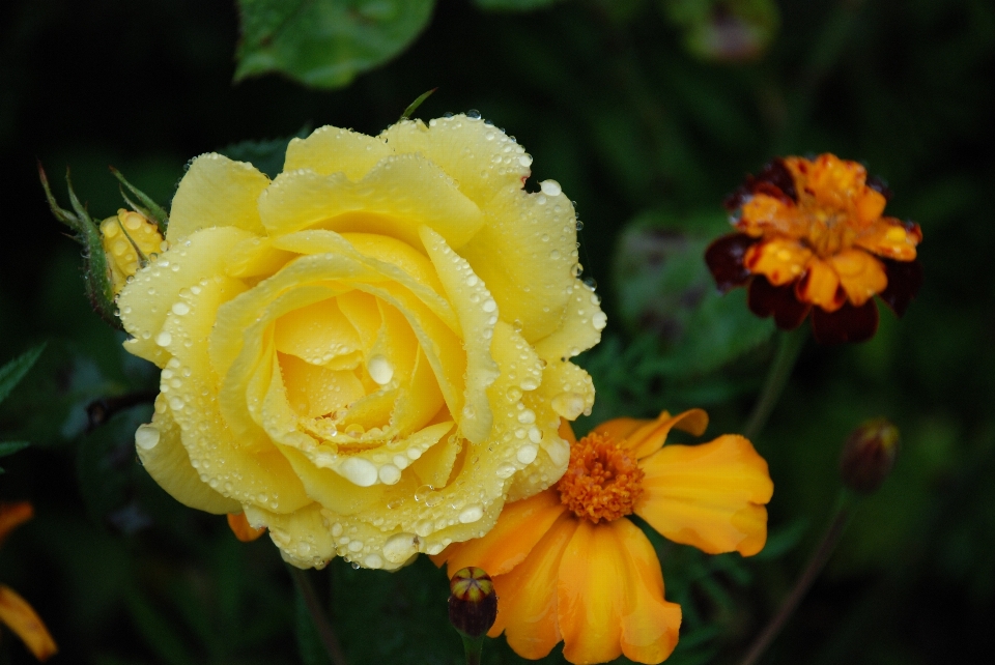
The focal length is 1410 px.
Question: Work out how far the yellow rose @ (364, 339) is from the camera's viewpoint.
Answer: 0.200 m.

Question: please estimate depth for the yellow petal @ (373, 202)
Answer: 0.197 m.

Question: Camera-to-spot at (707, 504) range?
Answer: 0.216 m.

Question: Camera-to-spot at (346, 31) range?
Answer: 0.282 m.

